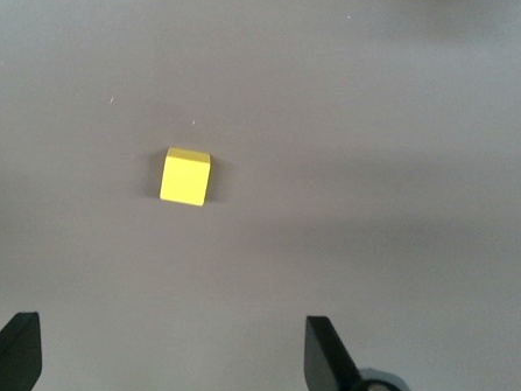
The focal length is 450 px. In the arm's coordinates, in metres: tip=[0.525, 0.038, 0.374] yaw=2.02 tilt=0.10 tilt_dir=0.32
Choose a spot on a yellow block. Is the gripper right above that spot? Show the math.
Yellow block: pixel (187, 167)
Where the gripper would land: (198, 144)
Gap right in the image ≈ -0.012 m
Gap up in the image ≈ -0.016 m
Image right, in the arm's axes = (cos(yaw), sin(yaw)) = (cos(2.02), sin(2.02)) = (-0.434, 0.901)
Image up, in the arm's axes = (-sin(yaw), cos(yaw)) = (-0.901, -0.434)
Move = gap right × image right + gap up × image up = -0.012 × (-0.434, 0.901) + (-0.016) × (-0.901, -0.434) = (0.020, -0.004) m
New position = tip + move = (0.525, 0.038) + (0.020, -0.004) = (0.545, 0.034) m
Length of the move = √(0.020² + (-0.004)²) = 0.02040 m
Lined up (within 0.02 m)? 0.02040 ≥ 0.02, so no
